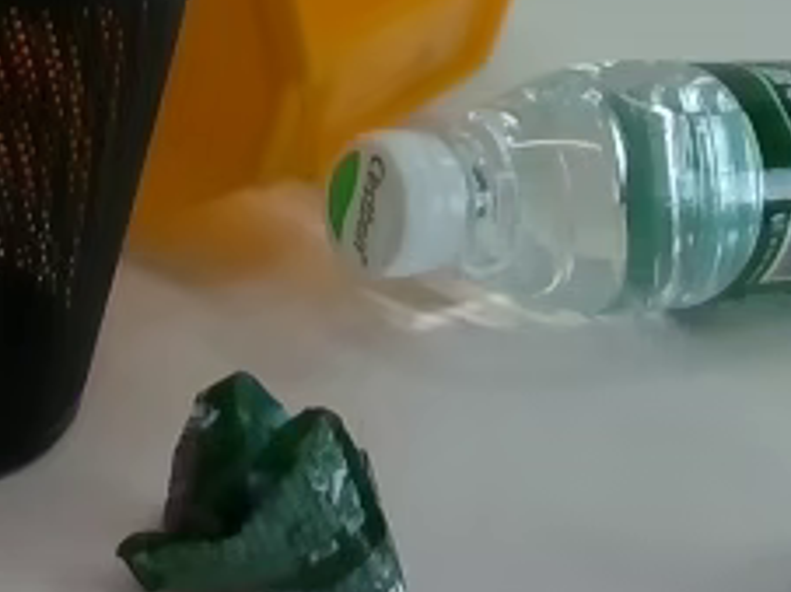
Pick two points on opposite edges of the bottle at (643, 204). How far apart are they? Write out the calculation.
Real span: about 5.8 cm
Edge pixels: (642, 63), (645, 309)
Apparent span = sqrt((645 - 642)^2 + (309 - 63)^2) = 246 px
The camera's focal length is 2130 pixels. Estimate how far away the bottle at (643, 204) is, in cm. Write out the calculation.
Distance = focal length * real span / apparent span = 2130 * 5.8 / 246 = 50.2 cm
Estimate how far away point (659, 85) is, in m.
0.500
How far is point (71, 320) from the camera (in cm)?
38.6
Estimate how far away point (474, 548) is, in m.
0.413
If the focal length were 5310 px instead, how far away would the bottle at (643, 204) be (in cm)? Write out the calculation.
Distance = focal length * real span / apparent span = 5310 * 5.8 / 246 = 125.2 cm
